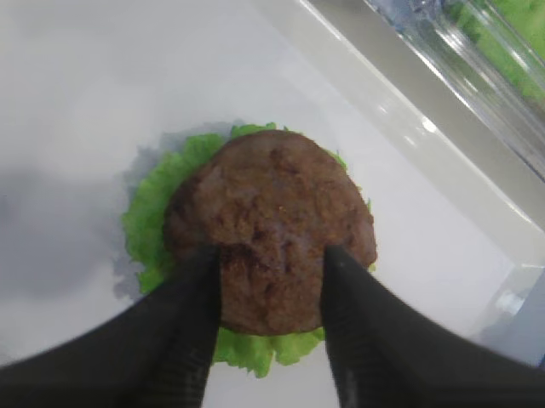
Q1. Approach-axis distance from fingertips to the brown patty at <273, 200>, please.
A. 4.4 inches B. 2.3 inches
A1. B

